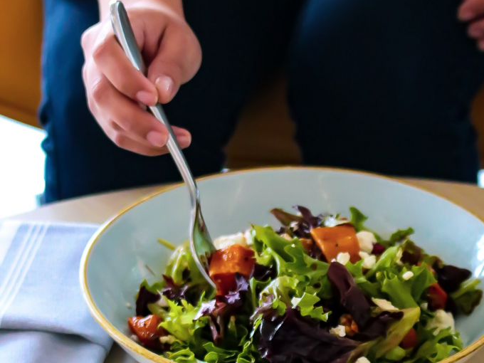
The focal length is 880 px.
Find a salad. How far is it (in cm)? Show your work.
Pixel: (307, 303)
Opposite edges: (137, 309), (481, 297)
Apparent span = √((481 − 137)² + (309 − 297)²) = 344 px
Actual span ≈ 20.2 cm
Distance from the camera = focal length × actual span / apparent span = 880 × 20.2 / 344 = 51.7 cm
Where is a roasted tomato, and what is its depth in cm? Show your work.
Pixel: (230, 266)
Opposite edges: (216, 284), (248, 248)
Apparent span = √((248 − 216)² + (284 − 248)²) = 48 px
Actual span ≈ 3.1 cm
Distance from the camera = focal length × actual span / apparent span = 880 × 3.1 / 48 = 56.8 cm
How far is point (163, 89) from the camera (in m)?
0.551
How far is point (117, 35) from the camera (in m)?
0.552
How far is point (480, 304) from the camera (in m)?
0.559
